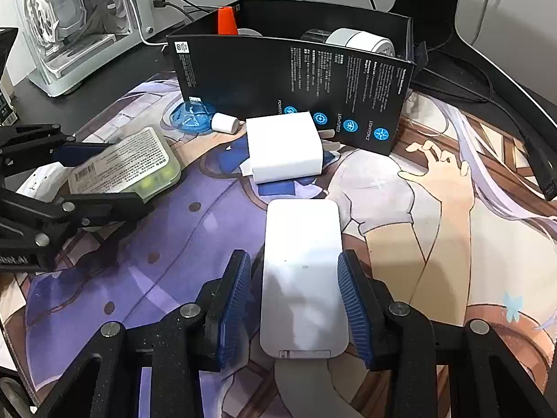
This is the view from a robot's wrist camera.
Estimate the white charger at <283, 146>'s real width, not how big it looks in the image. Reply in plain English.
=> My estimate is 4.2 cm.
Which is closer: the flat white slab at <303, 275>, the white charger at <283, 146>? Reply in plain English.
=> It's the flat white slab.
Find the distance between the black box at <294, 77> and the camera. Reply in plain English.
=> It's about 16.5 cm away.
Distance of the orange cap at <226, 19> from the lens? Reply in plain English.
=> It's about 16.4 cm away.
